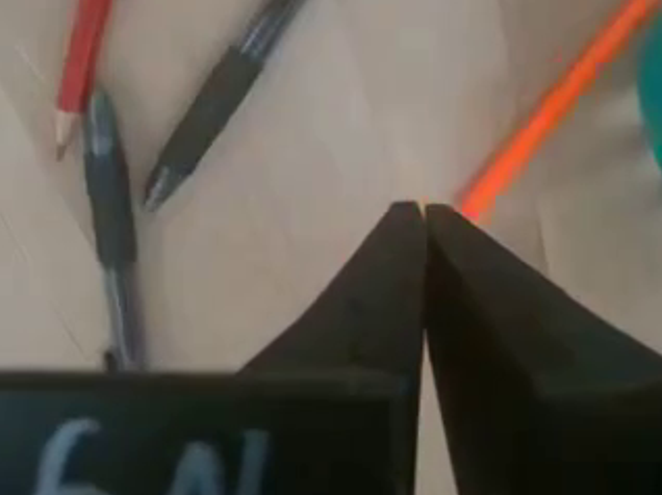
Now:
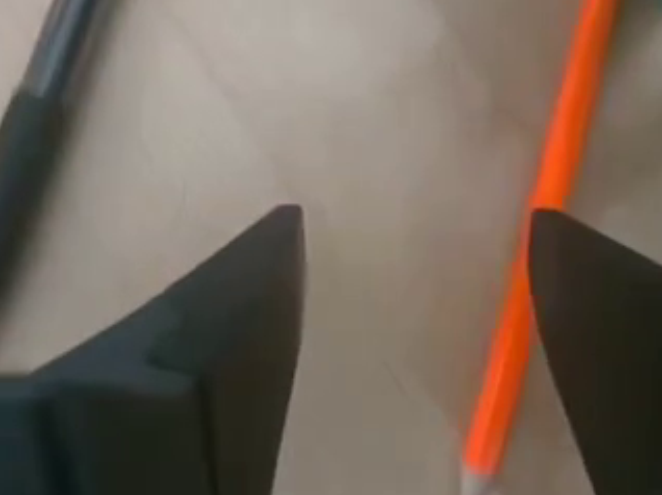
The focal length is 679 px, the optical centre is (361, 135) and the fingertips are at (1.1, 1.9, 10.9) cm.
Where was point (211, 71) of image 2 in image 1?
[355, 58]
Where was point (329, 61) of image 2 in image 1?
[429, 69]
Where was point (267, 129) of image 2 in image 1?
[376, 104]
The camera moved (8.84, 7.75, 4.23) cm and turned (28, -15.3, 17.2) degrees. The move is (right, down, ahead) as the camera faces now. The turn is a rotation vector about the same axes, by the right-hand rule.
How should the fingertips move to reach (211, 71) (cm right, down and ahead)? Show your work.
Same point in image 1: (355, 58)
Lens distortion: small
With the camera's turn undone = (355, 58) rotated by (-28, 15.3, -17.2) degrees = (576, 379)
Disparity in x = 576 - 211 = 365 px
Pixels from centre = 576 - 361 = 215 px
Depth = (focal length * move right - pixels from centre * move ahead) / disparity = (679 * 8.84 - 215 * 4.23) / 365 = (6002.36 - 909.45) / 365 = 5092.91 / 365 = 14.0 cm
Right of the camera = (x - centre x) * depth / focal length = (211 - 361) * 14.0 / 679 = -3.1 cm
Down from the camera = (y - centre y) * depth / focal length = (71 - 135) * 14.0 / 679 = -1.3 cm
From the fingertips = (right, down, depth) - fingertips = (-3.1, -1.3, 14.0) - (1.1, 1.9, 10.9) = (-4.2, -3.2, 3.1) cm
Would closing now pinch that exact spot? no
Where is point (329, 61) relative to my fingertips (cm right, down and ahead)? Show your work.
Same point in image 1: (429, 69)
Lens distortion: small
With the camera's turn undone = (429, 69) rotated by (-28, 15.3, -17.2) degrees = (663, 368)
Disparity in x = 663 - 329 = 334 px
Pixels from centre = 663 - 361 = 302 px
Depth = (focal length * move right - pixels from centre * move ahead) / disparity = (679 * 8.84 - 302 * 4.23) / 334 = (6002.36 - 1277.46) / 334 = 4724.9 / 334 = 14.1 cm
Right of the camera = (x - centre x) * depth / focal length = (329 - 361) * 14.1 / 679 = -0.7 cm
Down from the camera = (y - centre y) * depth / focal length = (61 - 135) * 14.1 / 679 = -1.5 cm
From the fingertips = (right, down, depth) - fingertips = (-0.7, -1.5, 14.1) - (1.1, 1.9, 10.9) = (-1.8, -3.4, 3.2) cm
Would closing now pinch that exact spot? no
